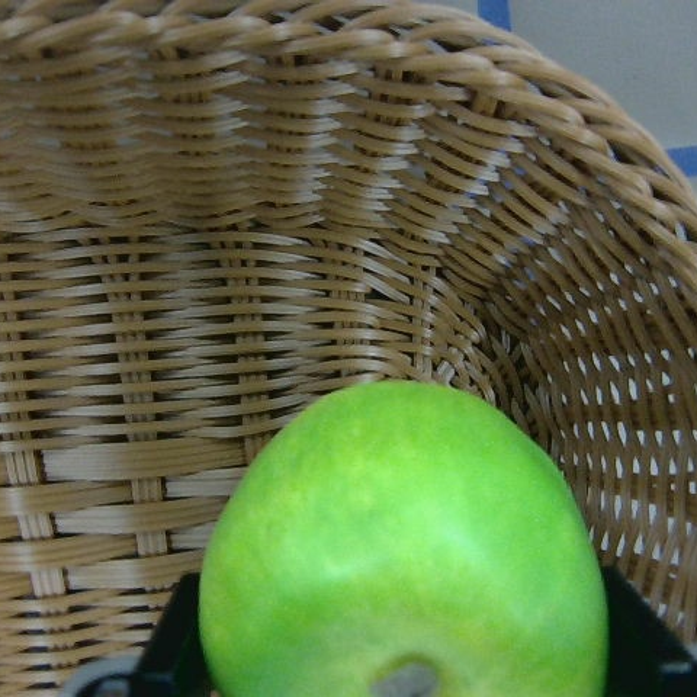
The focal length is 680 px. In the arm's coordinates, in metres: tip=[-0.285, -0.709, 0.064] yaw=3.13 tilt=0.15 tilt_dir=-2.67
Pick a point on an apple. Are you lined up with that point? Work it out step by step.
Apple: at (398, 552)
Where the gripper would land: (395, 591)
Error right in the image ≈ -0.007 m
Error up in the image ≈ 0.023 m
Image right, in the arm's axes = (cos(yaw), sin(yaw)) = (cos(3.13), sin(3.13)) = (-1.000, 0.012)
Image up, in the arm's axes = (-sin(yaw), cos(yaw)) = (-0.012, -1.000)
Move = error right × image right + error up × image up = -0.007 × (-1.000, 0.012) + 0.023 × (-0.012, -1.000) = (0.007, -0.023) m
Target = tip + move = (-0.285, -0.709) + (0.007, -0.023) = (-0.278, -0.732) m
Length of the move = √(0.007² + (-0.023)²) = 0.024 m
Lined up (within 0.02 m)? 0.024 ≥ 0.02, so no
